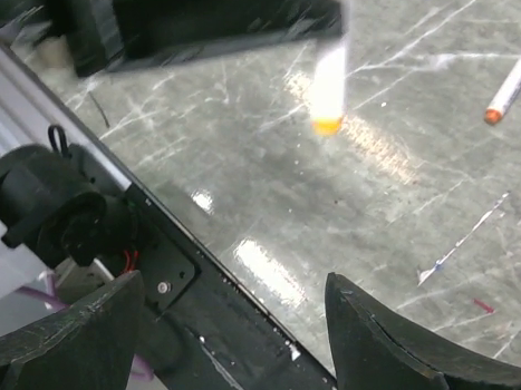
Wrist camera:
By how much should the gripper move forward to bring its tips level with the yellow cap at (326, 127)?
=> The yellow cap at (326, 127): 6.3 cm.
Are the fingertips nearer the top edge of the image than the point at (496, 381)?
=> Yes.
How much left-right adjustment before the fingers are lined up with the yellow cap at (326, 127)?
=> Just about 3.6 cm to the right.
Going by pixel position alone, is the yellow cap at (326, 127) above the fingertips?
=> Yes.
